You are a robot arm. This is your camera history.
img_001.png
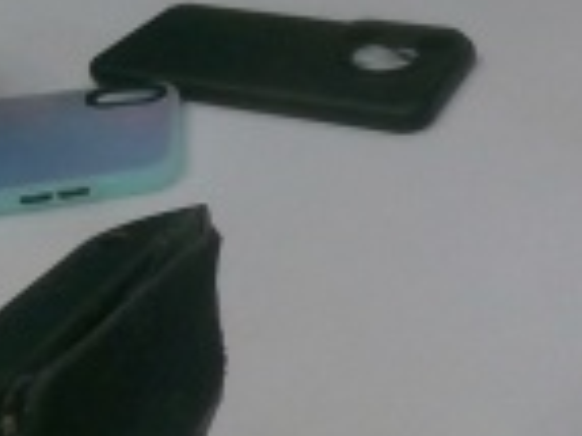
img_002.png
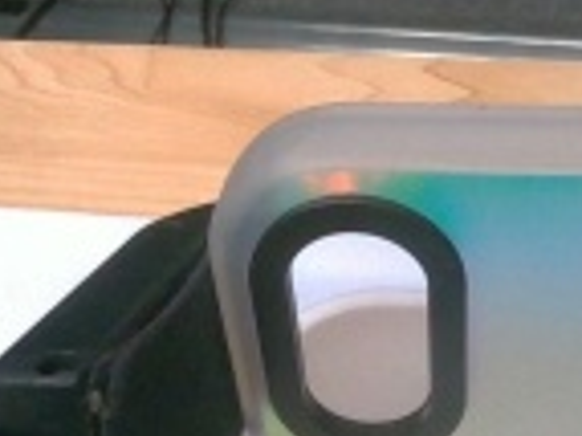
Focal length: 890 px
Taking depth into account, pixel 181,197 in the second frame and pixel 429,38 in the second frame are 990 mm apart.
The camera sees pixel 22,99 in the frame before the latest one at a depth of 406 mm.
